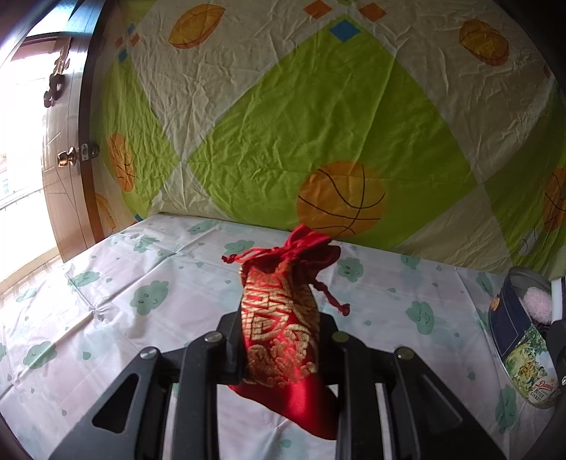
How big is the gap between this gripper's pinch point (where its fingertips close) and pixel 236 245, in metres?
0.259

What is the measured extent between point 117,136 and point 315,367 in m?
0.649

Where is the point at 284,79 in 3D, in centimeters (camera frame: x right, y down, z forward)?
(1.3, -25.2, 26.7)

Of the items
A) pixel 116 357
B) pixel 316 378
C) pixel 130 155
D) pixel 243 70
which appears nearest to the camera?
pixel 316 378

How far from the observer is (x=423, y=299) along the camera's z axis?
0.812 ft

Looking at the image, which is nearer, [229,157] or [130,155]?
[229,157]

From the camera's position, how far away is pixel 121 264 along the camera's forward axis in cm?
29.2

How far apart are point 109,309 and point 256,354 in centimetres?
24.3

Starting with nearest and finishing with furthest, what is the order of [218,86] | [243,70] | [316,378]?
[316,378] < [243,70] < [218,86]

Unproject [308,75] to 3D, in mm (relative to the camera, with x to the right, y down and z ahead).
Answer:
(48, -250, 254)

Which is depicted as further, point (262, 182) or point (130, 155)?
point (130, 155)

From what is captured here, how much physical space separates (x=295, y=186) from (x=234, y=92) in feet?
0.649

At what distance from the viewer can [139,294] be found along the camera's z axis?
23.5 centimetres

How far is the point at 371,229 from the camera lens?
0.353 m

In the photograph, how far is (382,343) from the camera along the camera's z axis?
0.621 ft

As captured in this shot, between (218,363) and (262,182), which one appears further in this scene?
(262,182)

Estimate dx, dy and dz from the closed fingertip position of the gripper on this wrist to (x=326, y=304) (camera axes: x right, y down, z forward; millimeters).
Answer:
(60, 40, 116)

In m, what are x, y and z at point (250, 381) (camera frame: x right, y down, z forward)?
(-0.009, 0.051, 0.067)

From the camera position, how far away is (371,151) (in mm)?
278

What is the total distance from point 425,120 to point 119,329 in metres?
0.483

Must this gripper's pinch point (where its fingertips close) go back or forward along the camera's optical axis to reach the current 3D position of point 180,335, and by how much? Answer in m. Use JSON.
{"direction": "forward", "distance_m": 0.061}

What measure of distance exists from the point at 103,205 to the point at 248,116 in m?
0.656

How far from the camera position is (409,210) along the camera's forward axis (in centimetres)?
30.8

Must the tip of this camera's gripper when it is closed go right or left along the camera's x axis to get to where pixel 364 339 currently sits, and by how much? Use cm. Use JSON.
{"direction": "right", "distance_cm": 9.1}

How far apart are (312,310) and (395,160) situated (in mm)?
287

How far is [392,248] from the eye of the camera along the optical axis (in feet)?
1.189

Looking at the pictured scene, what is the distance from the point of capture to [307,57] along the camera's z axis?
0.786 feet
